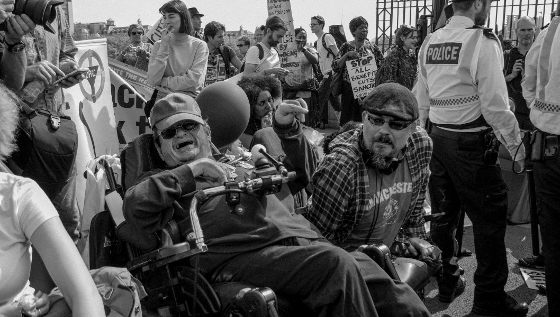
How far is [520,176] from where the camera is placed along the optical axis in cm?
585

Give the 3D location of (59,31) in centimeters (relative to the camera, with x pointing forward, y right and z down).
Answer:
(383, -153, -88)

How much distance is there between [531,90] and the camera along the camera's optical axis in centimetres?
394

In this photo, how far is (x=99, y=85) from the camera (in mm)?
5285

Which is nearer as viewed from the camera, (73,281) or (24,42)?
(73,281)

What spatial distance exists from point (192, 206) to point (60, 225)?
1.69ft

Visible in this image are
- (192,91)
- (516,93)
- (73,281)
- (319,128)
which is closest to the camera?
(73,281)

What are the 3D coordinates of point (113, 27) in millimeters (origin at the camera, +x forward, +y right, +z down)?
(24641, -7445, -5864)

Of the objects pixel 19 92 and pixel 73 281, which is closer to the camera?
pixel 73 281

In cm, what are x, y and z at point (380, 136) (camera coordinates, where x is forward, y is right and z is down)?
(303, 55, -12)

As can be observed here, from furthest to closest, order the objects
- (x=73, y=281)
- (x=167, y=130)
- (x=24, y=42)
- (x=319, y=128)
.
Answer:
(x=319, y=128) → (x=24, y=42) → (x=167, y=130) → (x=73, y=281)

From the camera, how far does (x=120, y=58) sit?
29.0 ft

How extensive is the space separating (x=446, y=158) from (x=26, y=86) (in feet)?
9.39

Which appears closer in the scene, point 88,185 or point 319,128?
point 88,185

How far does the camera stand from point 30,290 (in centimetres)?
208

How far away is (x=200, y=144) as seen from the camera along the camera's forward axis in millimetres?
2926

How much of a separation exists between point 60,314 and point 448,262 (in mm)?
2994

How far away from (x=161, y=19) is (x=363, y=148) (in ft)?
18.5

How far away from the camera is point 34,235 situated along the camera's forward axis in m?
2.00

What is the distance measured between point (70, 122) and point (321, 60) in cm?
820

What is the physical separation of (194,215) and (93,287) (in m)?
0.48

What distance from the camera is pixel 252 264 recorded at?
2428 millimetres

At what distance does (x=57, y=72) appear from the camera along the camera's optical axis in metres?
3.44
